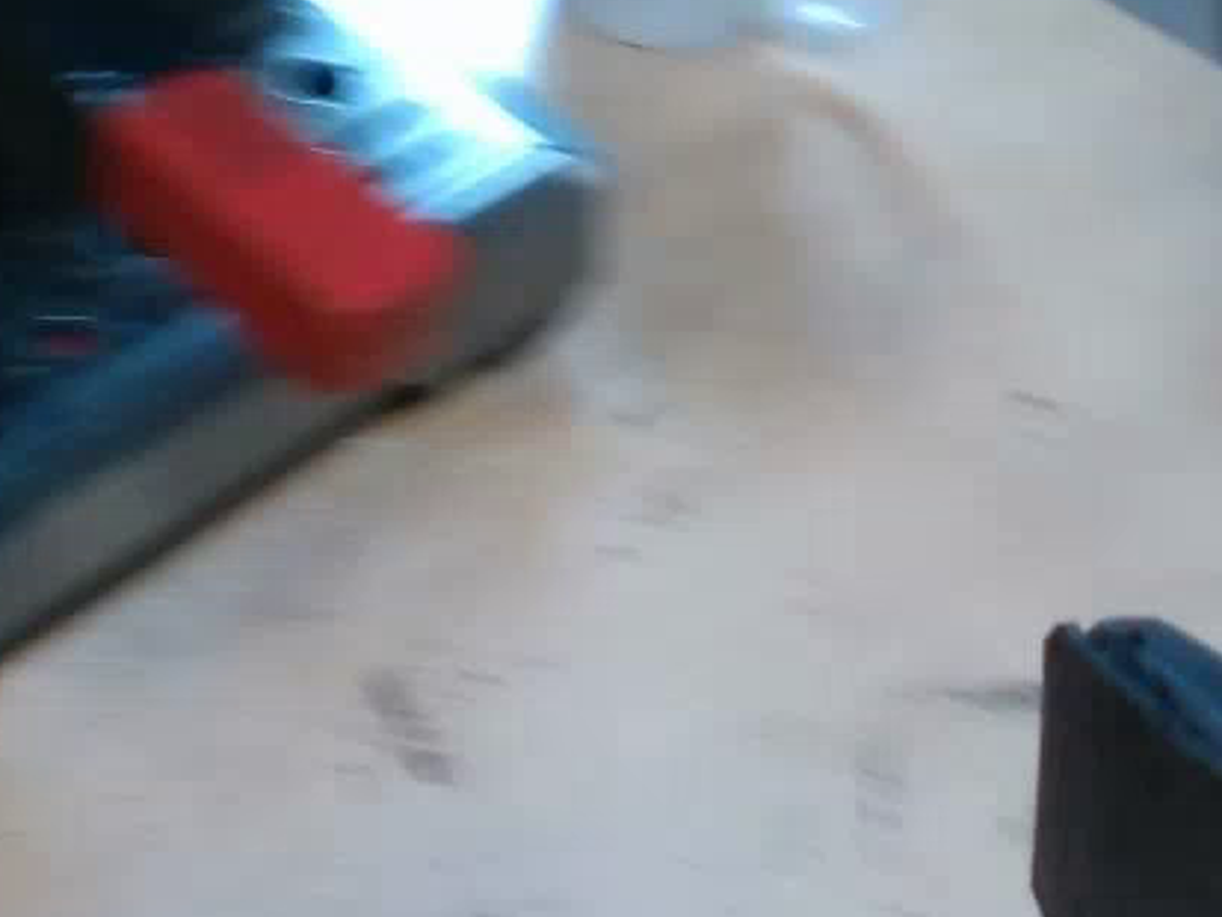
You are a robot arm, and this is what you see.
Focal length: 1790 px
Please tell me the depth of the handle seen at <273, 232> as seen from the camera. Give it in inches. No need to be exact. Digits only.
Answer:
9
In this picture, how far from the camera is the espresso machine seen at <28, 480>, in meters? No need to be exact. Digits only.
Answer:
0.37
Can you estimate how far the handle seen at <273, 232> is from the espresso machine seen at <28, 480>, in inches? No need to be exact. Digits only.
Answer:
6
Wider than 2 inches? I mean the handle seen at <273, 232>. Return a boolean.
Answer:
False
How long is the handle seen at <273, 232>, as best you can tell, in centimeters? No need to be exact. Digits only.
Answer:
5
